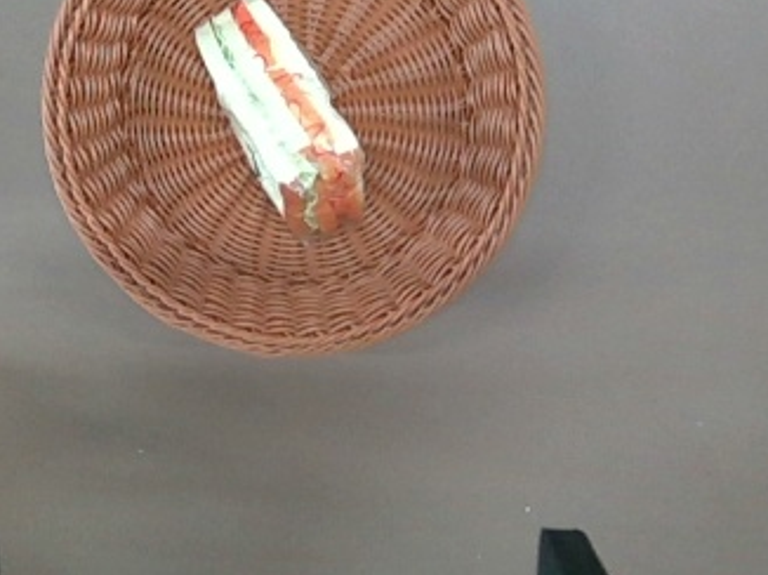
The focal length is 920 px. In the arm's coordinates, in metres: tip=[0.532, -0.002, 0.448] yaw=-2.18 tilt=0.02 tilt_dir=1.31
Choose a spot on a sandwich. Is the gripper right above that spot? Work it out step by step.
Sandwich: at (279, 111)
Going straight down, the gripper lands at: (330, 229)
Error right in the picture ~ -0.026 m
Error up in the picture ~ 0.069 m
Picture right, in the arm's axes = (cos(yaw), sin(yaw)) = (cos(-2.18), sin(-2.18)) = (-0.572, -0.820)
Picture up, in the arm's axes = (-sin(yaw), cos(yaw)) = (0.820, -0.572)
Move = error right * picture right + error up * picture up = -0.026 * (-0.572, -0.820) + 0.069 * (0.820, -0.572) = (0.071, -0.018) m
Goal = tip + move = (0.532, -0.002) + (0.071, -0.018) = (0.603, -0.020) m
Distance to move = sqrt(0.071**2 + (-0.018)**2) = 0.073 m
Lined up (within 0.02 m)? 0.073 >= 0.02, so no
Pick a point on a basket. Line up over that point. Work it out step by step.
Basket: at (455, 239)
Going straight down, the gripper lands at: (330, 229)
Error right in the picture ~ 0.077 m
Error up in the picture ~ -0.012 m
Picture right, in the arm's axes = (cos(yaw), sin(yaw)) = (cos(-2.18), sin(-2.18)) = (-0.572, -0.820)
Picture up, in the arm's axes = (-sin(yaw), cos(yaw)) = (0.820, -0.572)
Move = error right * picture right + error up * picture up = 0.077 * (-0.572, -0.820) + (-0.012) * (0.820, -0.572) = (-0.054, -0.056) m
Goal = tip + move = (0.532, -0.002) + (-0.054, -0.056) = (0.478, -0.058) m
Distance to move = sqrt((-0.054)**2 + (-0.056)**2) = 0.078 m
Lined up before moving (within 0.02 m)? 0.078 >= 0.02, so no
